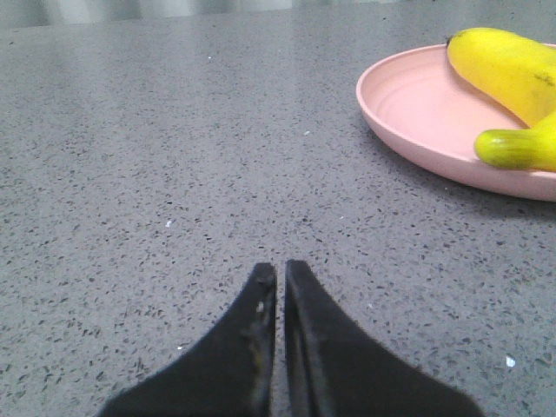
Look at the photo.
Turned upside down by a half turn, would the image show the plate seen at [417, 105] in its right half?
no
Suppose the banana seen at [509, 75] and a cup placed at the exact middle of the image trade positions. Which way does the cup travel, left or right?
right
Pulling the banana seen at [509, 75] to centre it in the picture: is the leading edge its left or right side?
left
